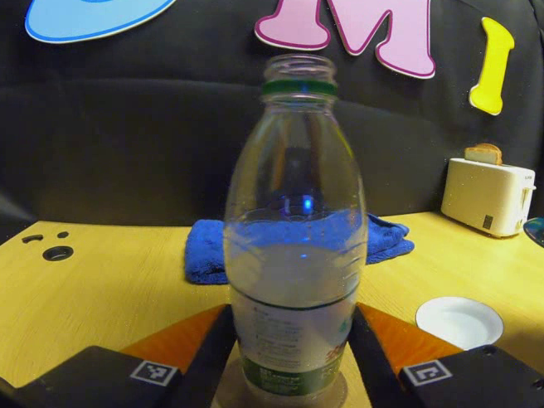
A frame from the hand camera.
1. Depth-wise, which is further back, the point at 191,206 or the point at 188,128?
The point at 191,206
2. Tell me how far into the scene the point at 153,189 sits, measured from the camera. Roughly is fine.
~16 in
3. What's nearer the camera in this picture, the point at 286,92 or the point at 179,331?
The point at 286,92
